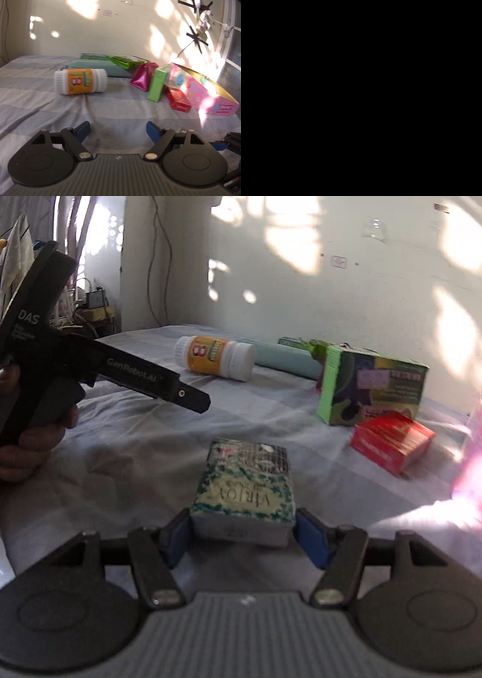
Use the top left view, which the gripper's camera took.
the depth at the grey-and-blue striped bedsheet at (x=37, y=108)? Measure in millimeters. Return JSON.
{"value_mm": 163}
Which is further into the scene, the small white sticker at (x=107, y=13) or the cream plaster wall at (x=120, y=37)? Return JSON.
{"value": "cream plaster wall"}
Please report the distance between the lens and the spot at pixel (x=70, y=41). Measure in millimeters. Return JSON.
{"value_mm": 415}
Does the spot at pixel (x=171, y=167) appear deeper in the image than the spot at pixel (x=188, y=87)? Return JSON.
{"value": false}
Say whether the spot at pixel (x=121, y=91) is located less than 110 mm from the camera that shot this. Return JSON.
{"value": false}
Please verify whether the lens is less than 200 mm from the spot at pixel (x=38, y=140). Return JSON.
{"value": true}
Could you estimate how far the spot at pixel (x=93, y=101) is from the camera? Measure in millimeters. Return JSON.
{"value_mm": 219}
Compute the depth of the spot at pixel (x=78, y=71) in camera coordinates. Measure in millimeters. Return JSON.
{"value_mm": 203}
